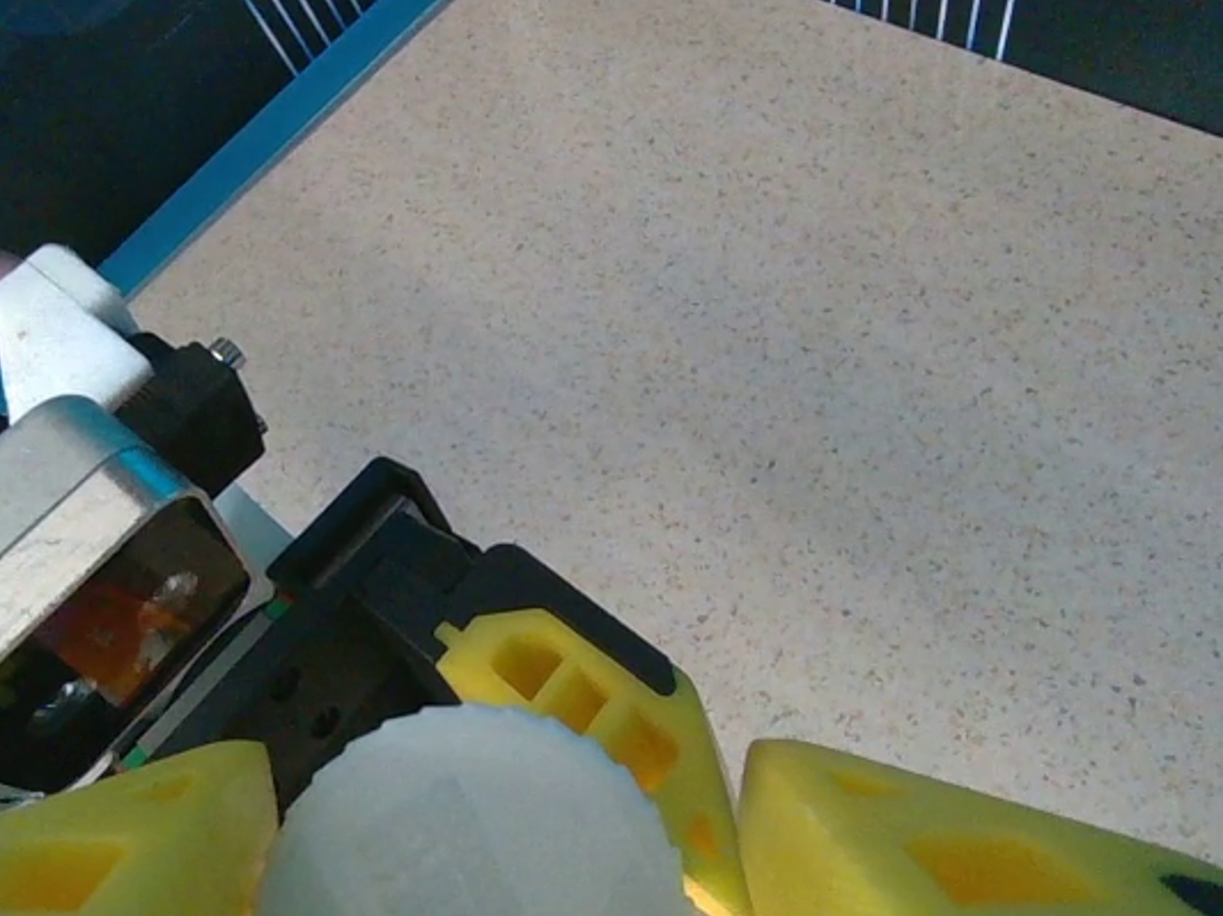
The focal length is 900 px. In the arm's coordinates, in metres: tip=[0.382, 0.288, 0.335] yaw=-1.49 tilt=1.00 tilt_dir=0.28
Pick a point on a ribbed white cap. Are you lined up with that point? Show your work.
Ribbed white cap: at (471, 868)
Going straight down, the gripper lands at: (505, 786)
Offset right in the image ~ 0.002 m
Offset up in the image ~ -0.009 m
Image right, in the arm's axes = (cos(yaw), sin(yaw)) = (cos(-1.49), sin(-1.49)) = (0.081, -0.997)
Image up, in the arm's axes = (-sin(yaw), cos(yaw)) = (0.997, 0.081)
Move = offset right * image right + offset up * image up = 0.002 * (0.081, -0.997) + (-0.009) * (0.997, 0.081) = (-0.009, -0.003) m
Goal = tip + move = (0.382, 0.288) + (-0.009, -0.003) = (0.373, 0.285) m
Length of the move = sqrt((-0.009)**2 + (-0.003)**2) = 0.009 m
Lined up (within 0.02 m)? 0.009 < 0.02, so yes
